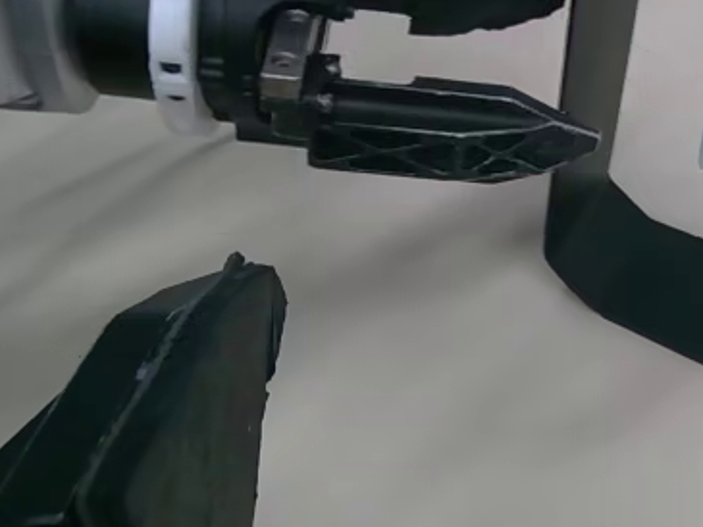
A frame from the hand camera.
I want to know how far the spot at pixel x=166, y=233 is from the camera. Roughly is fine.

322 mm.

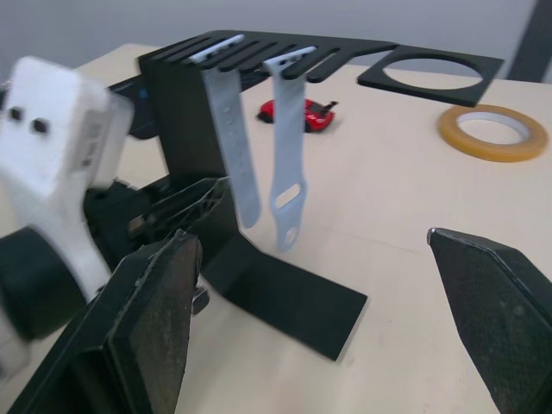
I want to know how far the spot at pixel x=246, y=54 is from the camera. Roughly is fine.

137 mm.

